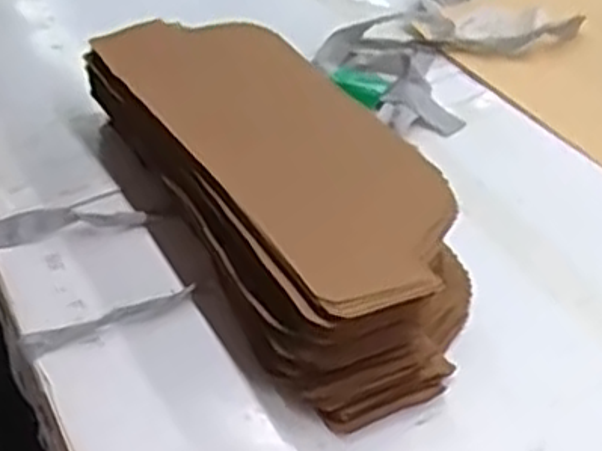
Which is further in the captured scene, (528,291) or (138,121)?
(138,121)

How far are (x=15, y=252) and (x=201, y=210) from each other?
6.23 inches

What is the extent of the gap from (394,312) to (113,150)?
34.7cm

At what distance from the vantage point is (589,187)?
696mm

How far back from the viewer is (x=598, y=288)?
64.7 centimetres

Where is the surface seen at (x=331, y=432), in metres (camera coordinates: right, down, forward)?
(0.018, 0.122, 0.562)

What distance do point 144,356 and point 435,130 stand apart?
1.040 ft

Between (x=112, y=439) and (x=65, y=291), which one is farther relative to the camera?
(x=65, y=291)

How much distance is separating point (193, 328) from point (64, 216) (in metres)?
0.153

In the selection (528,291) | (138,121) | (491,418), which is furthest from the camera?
(138,121)

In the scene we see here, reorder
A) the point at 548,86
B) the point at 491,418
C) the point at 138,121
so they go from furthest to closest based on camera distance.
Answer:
the point at 548,86 → the point at 138,121 → the point at 491,418

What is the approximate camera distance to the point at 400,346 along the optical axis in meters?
0.581

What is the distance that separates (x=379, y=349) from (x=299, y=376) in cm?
5.2

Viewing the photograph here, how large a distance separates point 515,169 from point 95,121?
1.221ft

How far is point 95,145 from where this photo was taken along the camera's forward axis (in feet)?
2.743

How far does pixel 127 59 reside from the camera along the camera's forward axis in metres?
0.798

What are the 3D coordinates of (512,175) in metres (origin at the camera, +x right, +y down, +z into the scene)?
(0.165, -0.039, 0.741)

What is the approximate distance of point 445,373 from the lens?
0.588 m

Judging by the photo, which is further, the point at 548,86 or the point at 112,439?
the point at 548,86

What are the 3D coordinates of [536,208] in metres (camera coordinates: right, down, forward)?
(0.175, -0.012, 0.707)

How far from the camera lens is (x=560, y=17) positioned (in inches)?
35.39

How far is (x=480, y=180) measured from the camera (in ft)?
2.468

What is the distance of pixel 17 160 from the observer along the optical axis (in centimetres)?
76.7
